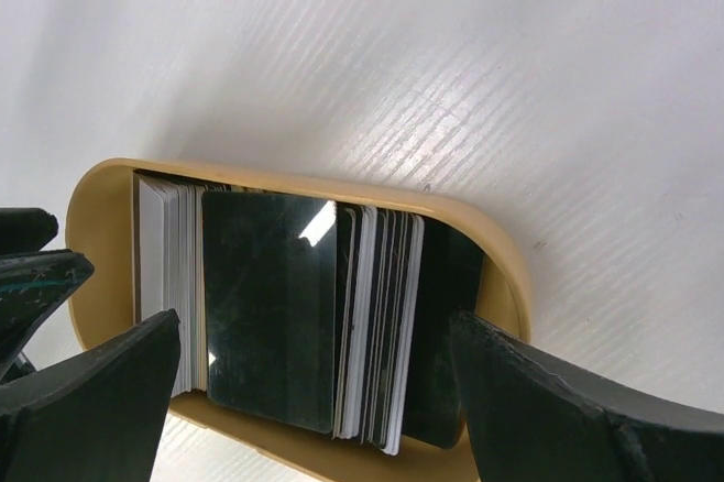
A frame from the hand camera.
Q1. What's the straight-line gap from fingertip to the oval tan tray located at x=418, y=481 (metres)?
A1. 0.070 m.

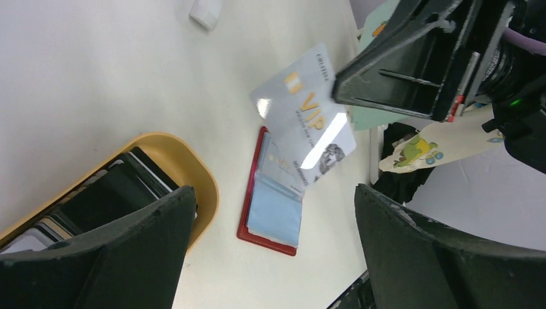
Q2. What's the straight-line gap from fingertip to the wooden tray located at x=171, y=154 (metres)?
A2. 0.162 m.

